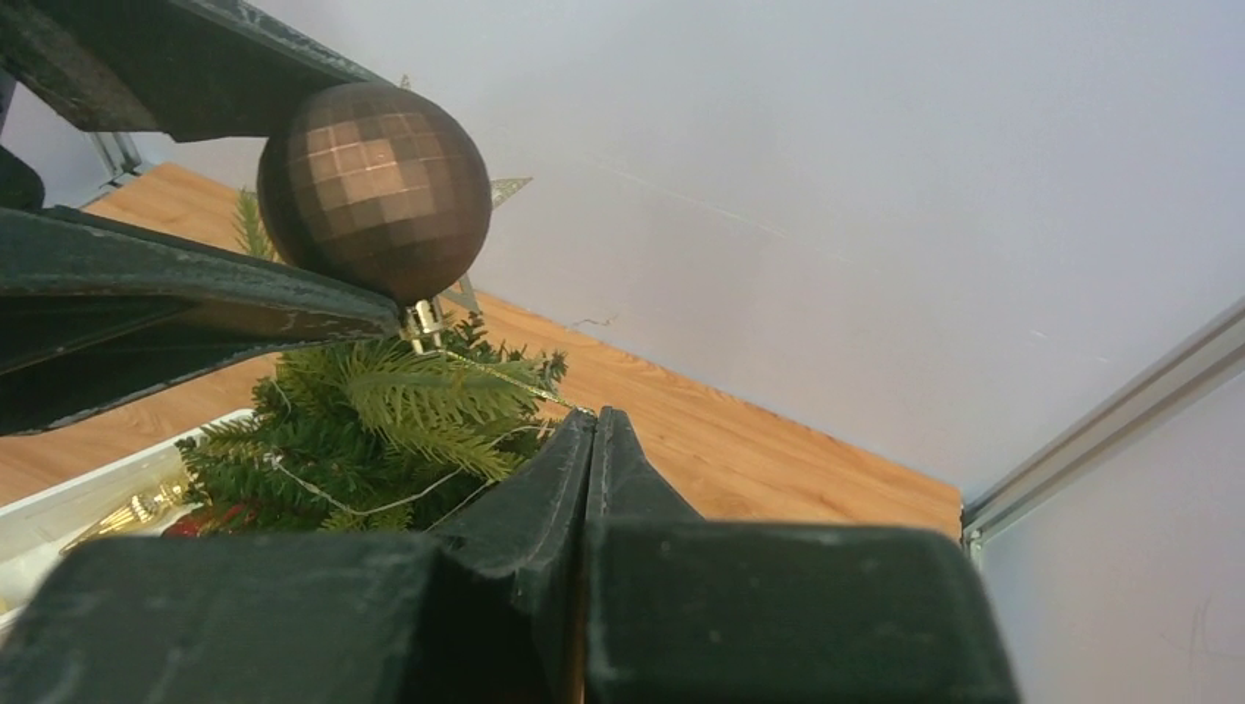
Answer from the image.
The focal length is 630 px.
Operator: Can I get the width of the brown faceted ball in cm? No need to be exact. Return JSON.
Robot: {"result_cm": 5}
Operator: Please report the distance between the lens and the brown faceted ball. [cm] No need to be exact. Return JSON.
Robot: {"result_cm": 12}
